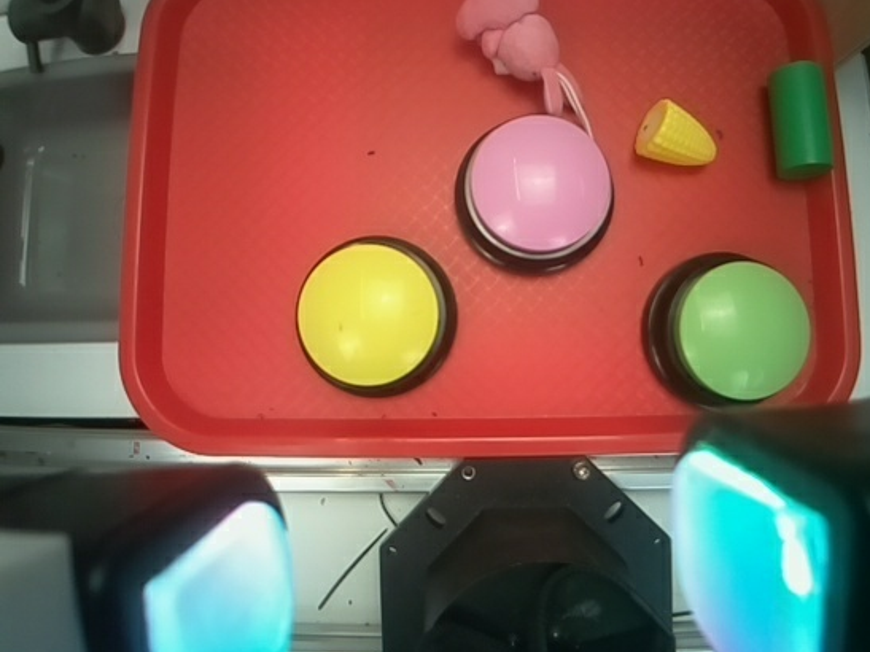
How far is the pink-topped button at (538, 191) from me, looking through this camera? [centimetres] About 25.8 centimetres
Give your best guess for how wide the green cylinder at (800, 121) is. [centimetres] About 3.0 centimetres
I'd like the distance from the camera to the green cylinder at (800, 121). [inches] About 10.9 inches
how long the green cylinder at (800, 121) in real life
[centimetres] About 6.5 centimetres
